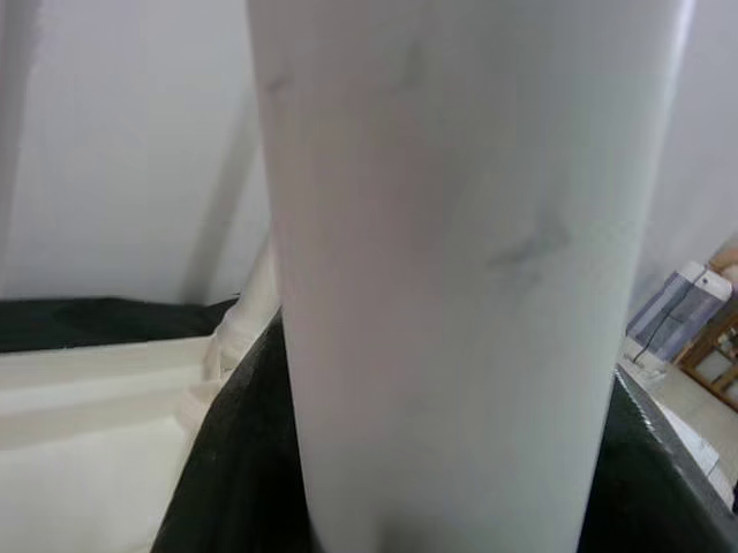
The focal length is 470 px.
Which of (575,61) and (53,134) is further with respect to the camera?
(53,134)

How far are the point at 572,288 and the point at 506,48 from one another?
0.028 m

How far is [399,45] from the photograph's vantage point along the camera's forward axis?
46 mm

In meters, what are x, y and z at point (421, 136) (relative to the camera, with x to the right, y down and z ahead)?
(0.005, -0.014, 0.049)

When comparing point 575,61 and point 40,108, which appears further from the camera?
point 40,108

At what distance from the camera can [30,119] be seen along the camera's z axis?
1.113ft

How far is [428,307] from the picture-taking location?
55 mm

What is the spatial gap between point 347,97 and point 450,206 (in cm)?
1.6

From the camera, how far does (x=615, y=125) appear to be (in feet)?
0.163

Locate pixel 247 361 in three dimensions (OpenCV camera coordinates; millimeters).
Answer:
(-19, 13, 70)

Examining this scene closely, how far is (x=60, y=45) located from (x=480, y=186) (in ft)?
1.270

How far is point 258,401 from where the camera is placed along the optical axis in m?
0.063

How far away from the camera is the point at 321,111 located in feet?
0.168

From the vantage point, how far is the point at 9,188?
0.364 meters

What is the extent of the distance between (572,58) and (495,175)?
0.013m

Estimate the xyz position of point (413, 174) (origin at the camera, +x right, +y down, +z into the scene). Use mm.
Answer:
(4, -11, 50)

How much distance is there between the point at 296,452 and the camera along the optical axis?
61 mm

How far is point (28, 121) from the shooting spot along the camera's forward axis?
0.340 m

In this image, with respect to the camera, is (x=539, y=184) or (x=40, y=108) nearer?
(x=539, y=184)
